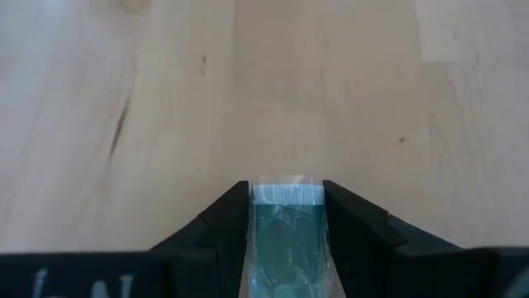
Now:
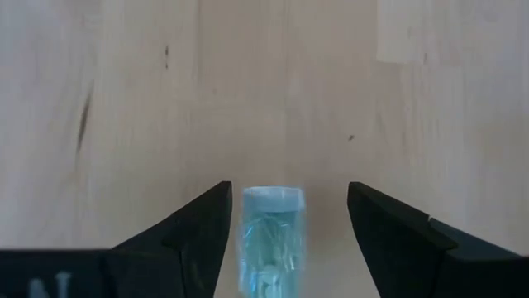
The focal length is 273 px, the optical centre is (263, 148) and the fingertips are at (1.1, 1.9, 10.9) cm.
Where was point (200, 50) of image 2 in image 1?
[236, 57]
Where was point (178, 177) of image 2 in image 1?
[208, 182]
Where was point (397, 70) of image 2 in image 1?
[446, 71]
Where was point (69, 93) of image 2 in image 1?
[109, 100]
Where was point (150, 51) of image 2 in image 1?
[188, 60]
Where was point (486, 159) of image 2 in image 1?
out of view
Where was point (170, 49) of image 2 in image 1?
[207, 57]
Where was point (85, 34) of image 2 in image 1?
[128, 46]
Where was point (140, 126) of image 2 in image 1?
[174, 130]
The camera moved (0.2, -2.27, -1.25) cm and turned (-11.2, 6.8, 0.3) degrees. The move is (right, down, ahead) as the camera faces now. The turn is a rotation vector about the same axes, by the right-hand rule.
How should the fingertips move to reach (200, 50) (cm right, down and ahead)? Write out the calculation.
Match in image 1: (236, 57)
Lens distortion: small
Corrected for the turn = (236, 57) rotated by (11.2, -6.8, -0.3) degrees = (198, -10)
Parallax in y = -10 - 50 = -60 px
Pixels from centre = -10 - 148 = -158 px
Depth = (focal length × move down - pixels from centre × move ahead) / parallax = (273 × (-2.27) - (-158) × (-1.25)) / (-60) = (-619.71 - 197.5) / (-60) = -817.21 / (-60) = 13.6 cm
Right of the camera = (x - centre x) × depth / focal length = (200 - 263) × 13.6 / 273 = -3.1 cm
Down from the camera = (y - centre y) × depth / focal length = (50 - 148) × 13.6 / 273 = -4.9 cm
From the fingertips = (right, down, depth) - fingertips = (-3.1, -4.9, 13.6) - (1.1, 1.9, 10.9) = (-4.2, -6.8, 2.7) cm
Between the fingers? no
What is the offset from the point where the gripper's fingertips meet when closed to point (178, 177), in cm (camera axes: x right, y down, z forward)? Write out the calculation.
Match in image 1: (208, 182)
Lens distortion: small
Corrected for the turn = (208, 182) rotated by (11.2, -6.8, -0.3) degrees = (174, 129)
Parallax in y = 129 - 177 = -48 px
Pixels from centre = 129 - 148 = -19 px
Depth = (focal length × move down - pixels from centre × move ahead) / parallax = (273 × (-2.27) - (-19) × (-1.25)) / (-48) = (-619.71 - 23.75) / (-48) = -643.46 / (-48) = 13.4 cm
Right of the camera = (x - centre x) × depth / focal length = (178 - 263) × 13.4 / 273 = -4.2 cm
Down from the camera = (y - centre y) × depth / focal length = (177 - 148) × 13.4 / 273 = 1.4 cm
From the fingertips = (right, down, depth) - fingertips = (-4.2, 1.4, 13.4) - (1.1, 1.9, 10.9) = (-5.3, -0.5, 2.5) cm
Between the fingers? no
